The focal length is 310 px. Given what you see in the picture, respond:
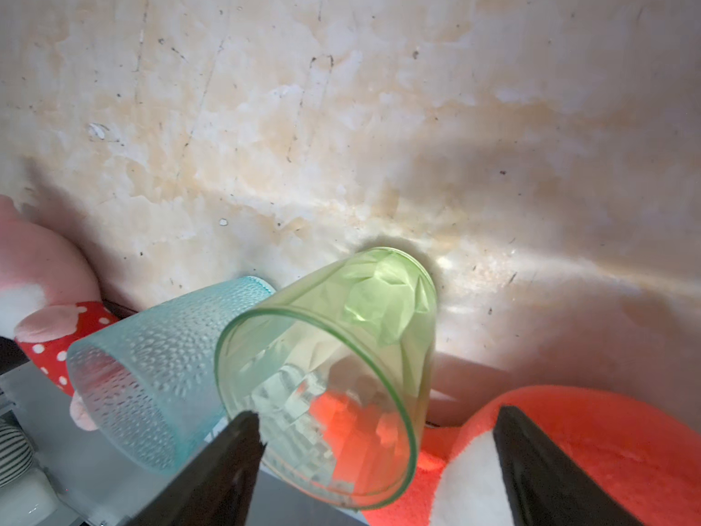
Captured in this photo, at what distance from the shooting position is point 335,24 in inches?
5.90

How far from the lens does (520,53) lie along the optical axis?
0.400 feet

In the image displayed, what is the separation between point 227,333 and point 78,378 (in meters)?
0.122

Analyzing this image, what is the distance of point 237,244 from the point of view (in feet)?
0.749

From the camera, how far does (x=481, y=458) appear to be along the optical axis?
121mm

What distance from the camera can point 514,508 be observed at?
0.287 ft

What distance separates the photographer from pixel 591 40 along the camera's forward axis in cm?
11.1

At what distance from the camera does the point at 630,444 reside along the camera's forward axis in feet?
0.304

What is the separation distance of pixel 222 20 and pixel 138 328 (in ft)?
0.523

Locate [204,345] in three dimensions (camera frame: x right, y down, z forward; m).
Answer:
(-0.076, 0.041, 0.170)

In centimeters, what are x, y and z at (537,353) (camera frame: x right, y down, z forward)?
(10.3, 4.6, 16.0)

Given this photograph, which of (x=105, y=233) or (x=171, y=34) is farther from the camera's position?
(x=105, y=233)

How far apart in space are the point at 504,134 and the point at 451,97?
0.029 metres

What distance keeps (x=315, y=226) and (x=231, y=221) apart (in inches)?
2.66

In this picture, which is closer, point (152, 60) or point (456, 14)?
point (456, 14)

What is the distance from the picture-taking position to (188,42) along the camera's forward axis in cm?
18.9

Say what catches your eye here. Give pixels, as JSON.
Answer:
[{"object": "short green glass", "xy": [337, 371]}, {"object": "teal glass", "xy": [157, 371]}]

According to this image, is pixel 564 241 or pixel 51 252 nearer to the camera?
pixel 564 241
